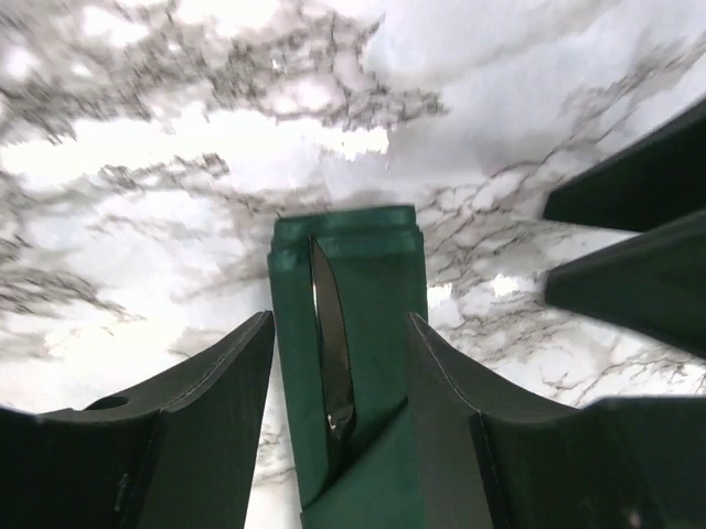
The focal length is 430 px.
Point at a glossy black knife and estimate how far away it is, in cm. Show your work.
Location: (339, 401)
Edge pixels: (319, 359), (348, 356)
Size in pixels = sqrt((348 - 319)**2 + (359 - 356)**2) = 29 px
Physical size ~ 1.6 cm
Depth = focal length * physical size / size in pixels = 430 * 1.6 / 29 = 23.7 cm
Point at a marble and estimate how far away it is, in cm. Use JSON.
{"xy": [170, 126], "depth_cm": 20.5}
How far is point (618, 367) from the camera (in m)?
0.310
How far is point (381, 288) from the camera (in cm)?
23.3
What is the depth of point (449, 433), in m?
0.077
